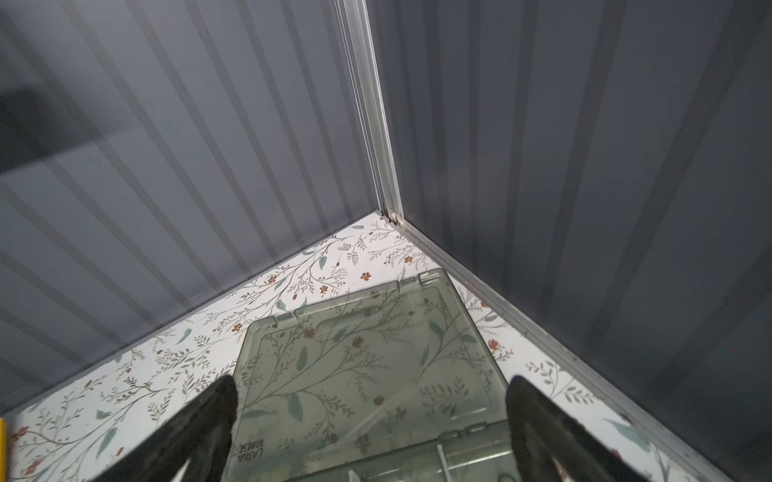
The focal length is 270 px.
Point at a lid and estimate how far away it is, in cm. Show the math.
Position in the image: (368, 372)
Edges: (328, 300), (372, 455)
Size in pixels = sqrt((372 - 328)^2 + (455 - 300)^2) = 161 px
Actual size: about 19.3 cm
Depth = focal length * actual size / size in pixels = 270 * 19.3 / 161 = 32.4 cm
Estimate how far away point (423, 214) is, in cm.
51.0
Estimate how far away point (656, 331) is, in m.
0.230
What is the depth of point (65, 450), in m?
0.338
